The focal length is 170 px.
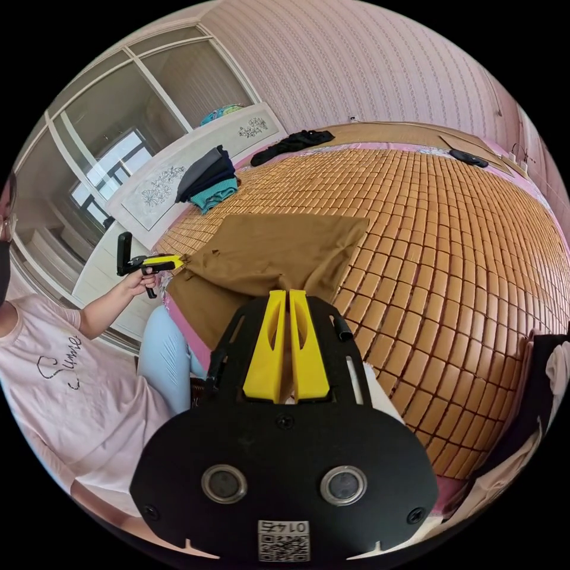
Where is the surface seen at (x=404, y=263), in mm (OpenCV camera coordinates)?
(165, -36, 196)

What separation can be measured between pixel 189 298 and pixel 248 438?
0.38 metres

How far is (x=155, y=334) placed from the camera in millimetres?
411

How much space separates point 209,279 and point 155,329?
29.2cm

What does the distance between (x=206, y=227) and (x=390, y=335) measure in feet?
2.16

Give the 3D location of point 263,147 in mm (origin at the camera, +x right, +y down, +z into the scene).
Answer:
(-209, -1345, 1229)

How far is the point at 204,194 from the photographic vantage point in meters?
0.65

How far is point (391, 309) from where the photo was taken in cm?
17.6

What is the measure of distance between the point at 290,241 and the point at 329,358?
271mm

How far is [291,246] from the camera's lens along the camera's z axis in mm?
300

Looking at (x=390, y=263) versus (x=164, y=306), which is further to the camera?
(x=164, y=306)

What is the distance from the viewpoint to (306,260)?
0.871ft

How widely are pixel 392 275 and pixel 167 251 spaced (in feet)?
2.87

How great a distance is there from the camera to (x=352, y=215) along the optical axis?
0.964 feet

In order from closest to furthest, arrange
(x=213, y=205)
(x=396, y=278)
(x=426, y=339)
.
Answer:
(x=426, y=339)
(x=396, y=278)
(x=213, y=205)

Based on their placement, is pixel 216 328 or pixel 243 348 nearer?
pixel 243 348

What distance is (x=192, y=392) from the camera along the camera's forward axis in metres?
0.47

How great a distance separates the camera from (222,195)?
0.67m

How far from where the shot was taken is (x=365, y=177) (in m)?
0.35

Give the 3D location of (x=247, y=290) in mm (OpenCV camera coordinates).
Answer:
(-64, 0, 276)

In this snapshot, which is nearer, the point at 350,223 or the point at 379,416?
the point at 379,416

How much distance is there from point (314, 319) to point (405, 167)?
0.55m

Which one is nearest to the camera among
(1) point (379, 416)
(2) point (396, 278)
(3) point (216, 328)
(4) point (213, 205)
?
(1) point (379, 416)
